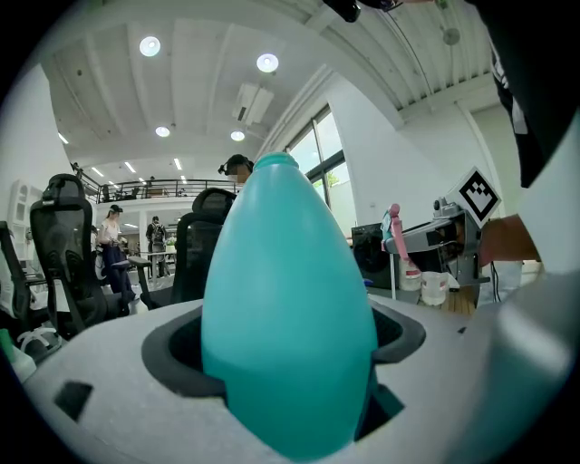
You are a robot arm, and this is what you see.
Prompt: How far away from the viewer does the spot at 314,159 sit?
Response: ~4.14 meters

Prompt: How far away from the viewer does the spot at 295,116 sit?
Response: ~3.86 meters

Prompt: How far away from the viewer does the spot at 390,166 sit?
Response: ~1.96 meters

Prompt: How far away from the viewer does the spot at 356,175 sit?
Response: ~2.57 meters

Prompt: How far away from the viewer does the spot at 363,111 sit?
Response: ~2.07 meters

